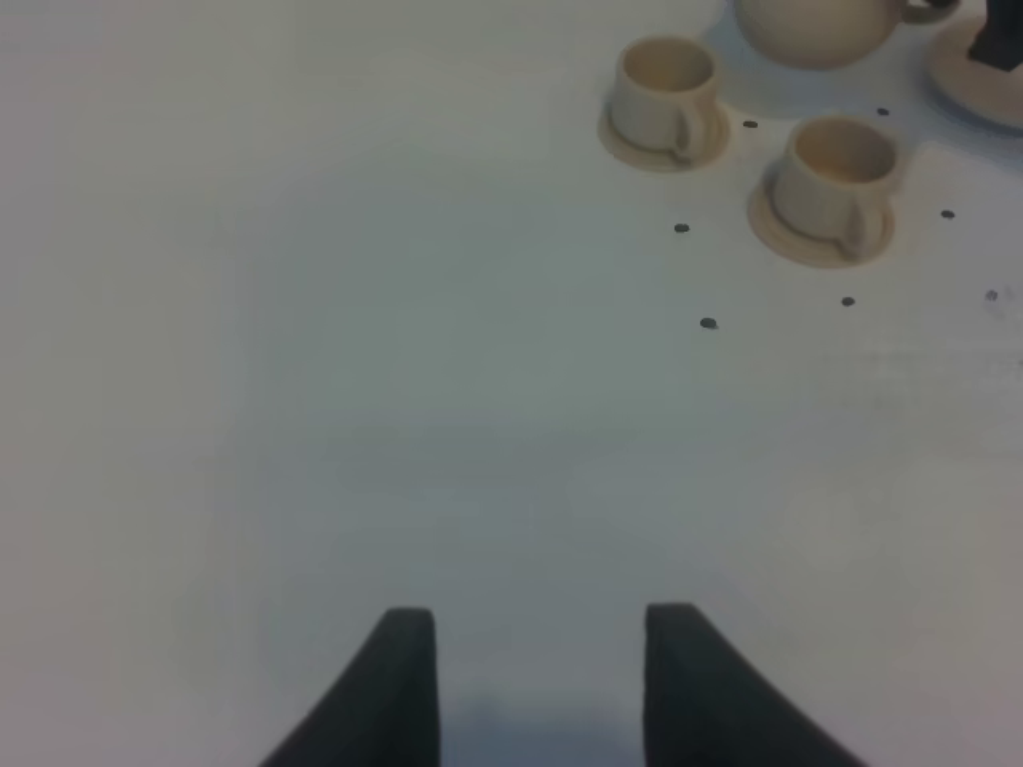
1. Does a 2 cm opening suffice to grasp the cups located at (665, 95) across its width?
no
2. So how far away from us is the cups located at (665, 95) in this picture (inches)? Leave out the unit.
17.9
